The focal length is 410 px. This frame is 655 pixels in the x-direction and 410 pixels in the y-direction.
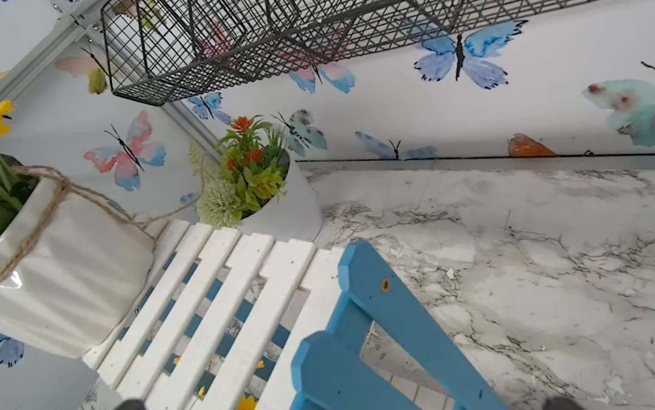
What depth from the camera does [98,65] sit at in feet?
2.583

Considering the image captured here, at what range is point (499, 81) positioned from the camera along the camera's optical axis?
467mm

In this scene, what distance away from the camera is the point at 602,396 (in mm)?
336

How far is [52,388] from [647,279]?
921 millimetres

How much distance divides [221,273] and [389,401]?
0.121 meters

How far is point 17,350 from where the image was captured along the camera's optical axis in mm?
730

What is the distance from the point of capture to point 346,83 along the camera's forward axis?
0.592 m

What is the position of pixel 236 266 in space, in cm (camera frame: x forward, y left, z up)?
(22.7, 5.0, -3.1)

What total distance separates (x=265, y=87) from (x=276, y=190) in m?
0.227

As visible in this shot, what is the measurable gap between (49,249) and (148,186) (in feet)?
2.185

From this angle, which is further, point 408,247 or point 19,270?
point 408,247

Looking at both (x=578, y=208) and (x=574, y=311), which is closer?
(x=574, y=311)

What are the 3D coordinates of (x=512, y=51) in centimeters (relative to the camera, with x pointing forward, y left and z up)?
(43.0, -19.8, 15.3)

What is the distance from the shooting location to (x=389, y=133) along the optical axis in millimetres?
636

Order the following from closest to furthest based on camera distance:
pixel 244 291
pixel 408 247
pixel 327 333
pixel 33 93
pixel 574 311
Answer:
1. pixel 327 333
2. pixel 244 291
3. pixel 574 311
4. pixel 408 247
5. pixel 33 93

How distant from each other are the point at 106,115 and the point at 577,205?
810 mm

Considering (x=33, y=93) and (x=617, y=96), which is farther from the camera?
(x=33, y=93)

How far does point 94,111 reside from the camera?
79.2cm

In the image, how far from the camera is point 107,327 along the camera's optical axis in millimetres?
259

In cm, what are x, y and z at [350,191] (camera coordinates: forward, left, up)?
(66.0, -3.7, 2.1)

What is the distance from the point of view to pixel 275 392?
0.544ft

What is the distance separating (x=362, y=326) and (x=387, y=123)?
18.98 inches

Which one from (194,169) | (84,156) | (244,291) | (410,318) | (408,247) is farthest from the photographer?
(194,169)
